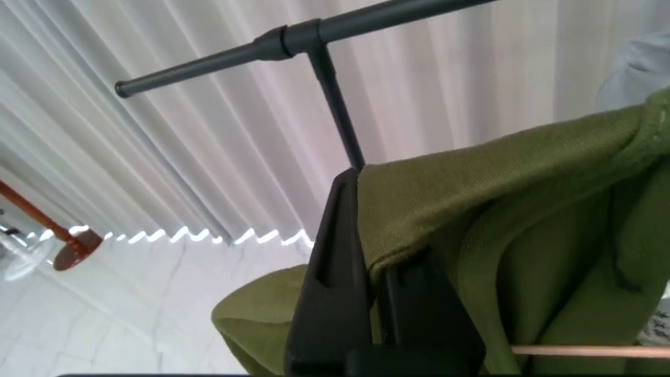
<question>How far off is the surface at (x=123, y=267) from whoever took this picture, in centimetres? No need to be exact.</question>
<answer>Around 203 centimetres</answer>
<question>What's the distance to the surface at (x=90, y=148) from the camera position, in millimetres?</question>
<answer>Around 1658 millimetres</answer>
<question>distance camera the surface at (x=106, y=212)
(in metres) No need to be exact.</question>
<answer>Around 2.08 metres</answer>
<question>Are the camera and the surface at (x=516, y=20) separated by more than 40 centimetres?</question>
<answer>Yes</answer>
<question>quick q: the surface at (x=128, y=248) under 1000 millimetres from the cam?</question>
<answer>No</answer>
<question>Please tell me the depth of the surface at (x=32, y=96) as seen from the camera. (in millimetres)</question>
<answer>Around 1484 millimetres</answer>
